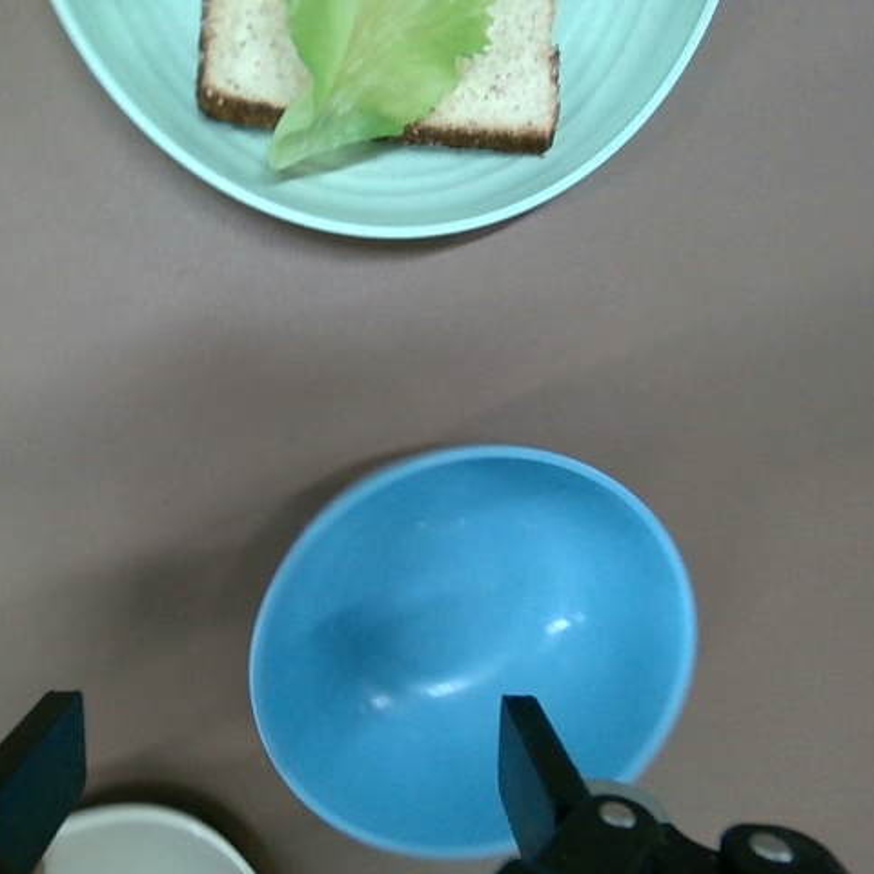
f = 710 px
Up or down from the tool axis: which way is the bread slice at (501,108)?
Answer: up
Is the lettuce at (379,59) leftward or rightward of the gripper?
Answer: right
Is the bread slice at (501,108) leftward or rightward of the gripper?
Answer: right
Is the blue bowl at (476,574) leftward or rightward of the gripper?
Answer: right
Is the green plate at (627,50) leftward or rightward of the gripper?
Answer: right
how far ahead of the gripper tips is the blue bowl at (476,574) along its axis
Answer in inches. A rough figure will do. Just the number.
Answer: 3
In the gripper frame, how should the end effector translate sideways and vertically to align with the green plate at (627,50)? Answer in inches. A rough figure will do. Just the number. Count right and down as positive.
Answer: [4, -7]
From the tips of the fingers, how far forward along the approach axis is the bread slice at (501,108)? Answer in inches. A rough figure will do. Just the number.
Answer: 2
